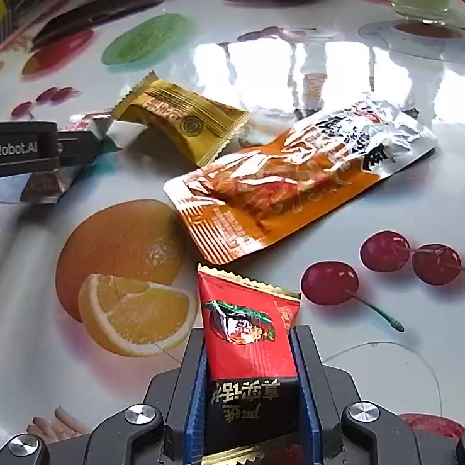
Q1. A robot ignoring depth compares the image sizes of the red-and-black snack packet at 253,403 and the yellow packet at 194,121. Would it overestimate or underestimate the true size of the yellow packet at 194,121 relative to the red-and-black snack packet at 253,403?
A1. underestimate

Q2. Suppose a cable pulls the red-and-black snack packet at 253,403 and the yellow packet at 194,121 toward the lens at the same speed. Does the red-and-black snack packet at 253,403 arrive first?
A2. yes

